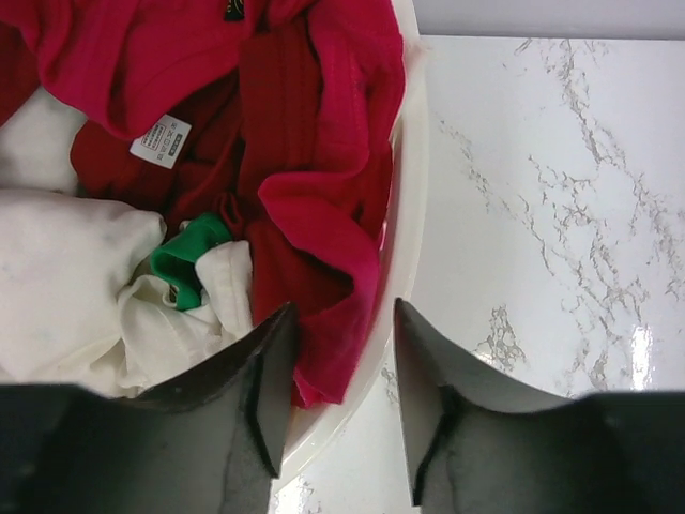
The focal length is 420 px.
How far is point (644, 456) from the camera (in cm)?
3.0
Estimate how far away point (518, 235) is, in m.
0.337
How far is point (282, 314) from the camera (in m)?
0.127
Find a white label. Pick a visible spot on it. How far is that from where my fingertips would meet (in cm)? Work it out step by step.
Where the fingertips would meet: at (343, 311), depth ≈ 14.9 cm
White label: at (157, 147), depth ≈ 20.6 cm
Ahead = object depth − fingertip depth = 20.6 − 14.9 = 5.7 cm
Right of the fingertips ≈ -9.3 cm
Down from the fingertips ≈ -7.4 cm
Straight-line distance = √(ahead² + right² + down²) = √(5.7² + (-9.3)² + (-7.4)²) = 13.2 cm
